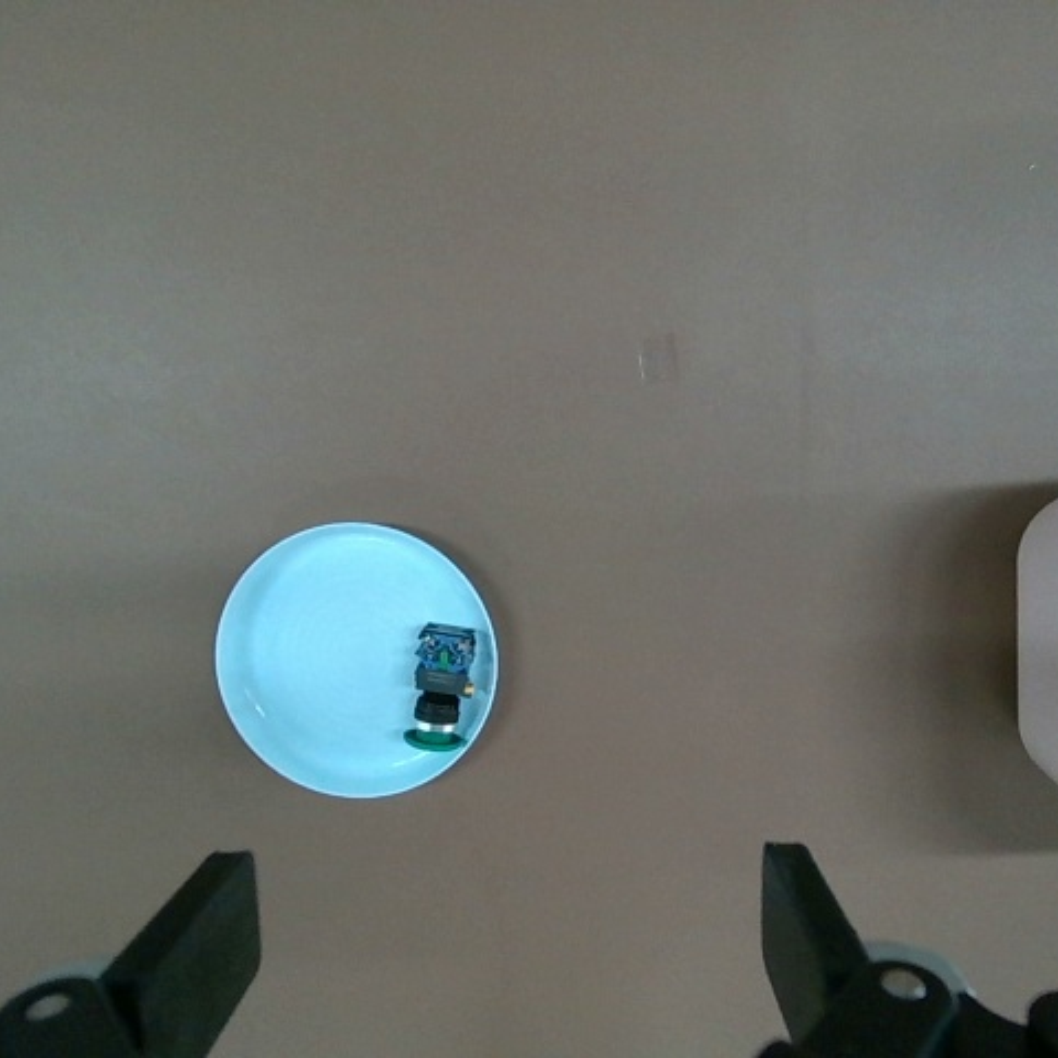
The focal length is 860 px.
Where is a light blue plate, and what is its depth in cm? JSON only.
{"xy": [309, 673], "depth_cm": 57.4}
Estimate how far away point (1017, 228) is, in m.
0.538
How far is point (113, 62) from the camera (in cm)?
53.1
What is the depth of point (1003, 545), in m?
0.561
